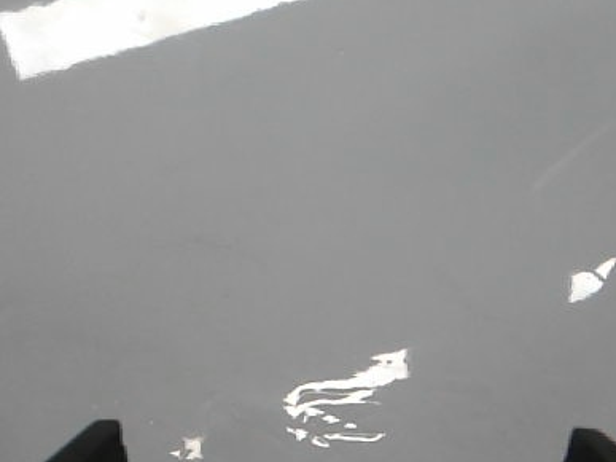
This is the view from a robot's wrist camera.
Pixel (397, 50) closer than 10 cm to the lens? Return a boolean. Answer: false
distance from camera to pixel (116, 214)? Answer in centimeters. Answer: 23.0 cm
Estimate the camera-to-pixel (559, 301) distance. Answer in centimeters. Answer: 25.5 cm
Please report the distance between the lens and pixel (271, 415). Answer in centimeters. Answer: 22.8 cm
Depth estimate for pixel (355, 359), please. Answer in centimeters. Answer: 23.7 cm
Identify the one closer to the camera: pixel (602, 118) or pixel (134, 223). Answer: pixel (134, 223)
